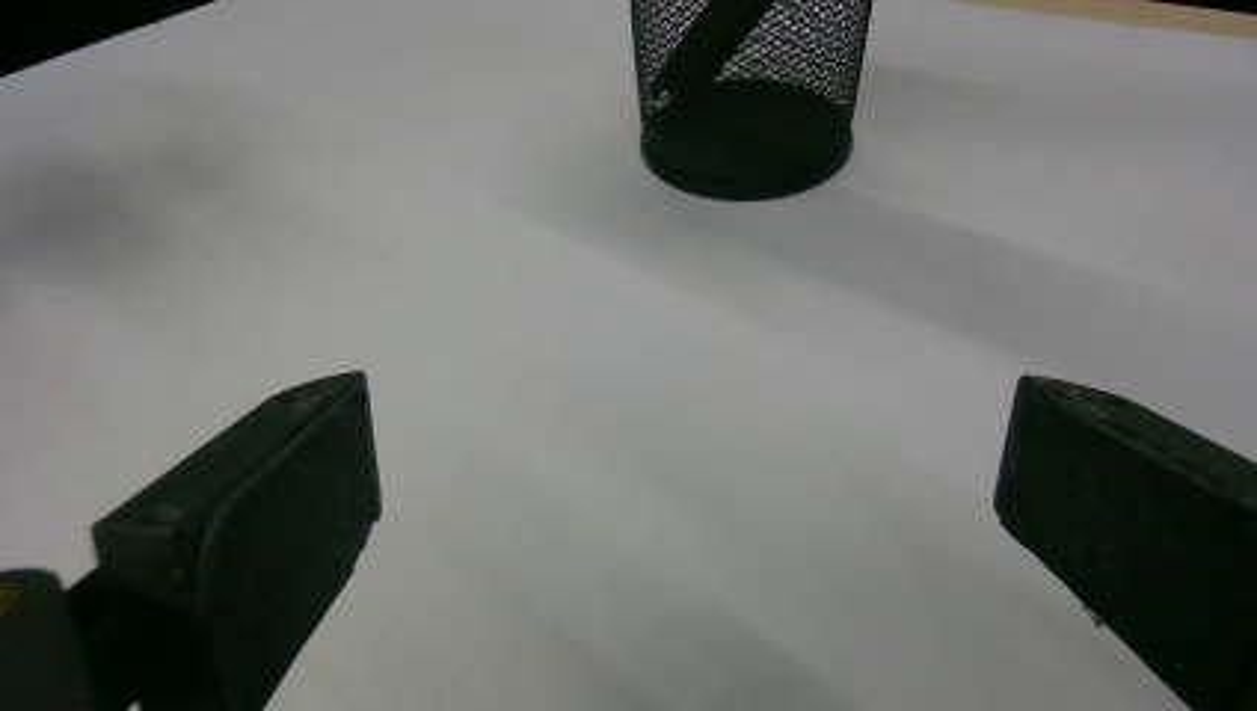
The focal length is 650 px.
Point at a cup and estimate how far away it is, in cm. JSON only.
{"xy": [748, 90], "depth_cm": 20.4}
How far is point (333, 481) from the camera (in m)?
0.08
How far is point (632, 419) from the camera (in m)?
0.17
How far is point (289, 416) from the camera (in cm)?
7.3
